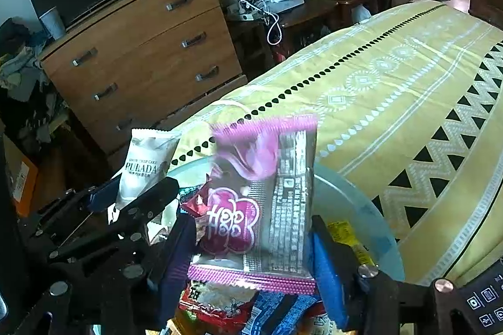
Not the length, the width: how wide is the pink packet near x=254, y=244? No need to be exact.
4 centimetres
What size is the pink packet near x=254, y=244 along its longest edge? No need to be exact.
7 centimetres
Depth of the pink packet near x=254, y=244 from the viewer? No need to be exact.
11 centimetres
